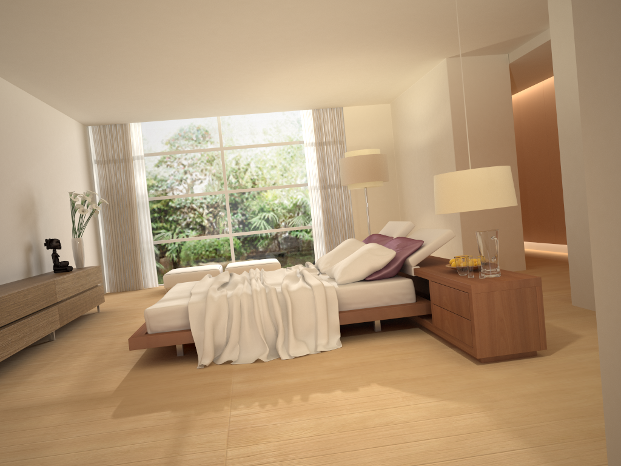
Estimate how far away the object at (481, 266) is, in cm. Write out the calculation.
Edges: (480, 255), (481, 278)
Actual span: about 16.1 cm
Span in the image = sqrt((481 - 480)^2 + (278 - 255)^2) = 23 px
Focal length: about 540 px
Depth = focal length * actual span / span in the image = 540 * 16.1 / 23 = 378.0 cm
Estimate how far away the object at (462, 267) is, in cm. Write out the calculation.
Edges: (461, 255), (461, 276)
Actual span: about 15.3 cm
Span in the image = 276 - 255 = 21 px
Depth = focal length * actual span / span in the image = 540 * 15.3 / 21 = 393.4 cm
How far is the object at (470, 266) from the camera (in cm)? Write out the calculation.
Edges: (469, 255), (471, 278)
Actual span: about 16.1 cm
Span in the image = sqrt((471 - 469)^2 + (278 - 255)^2) = 23 px
Depth = focal length * actual span / span in the image = 540 * 16.1 / 23 = 378.0 cm
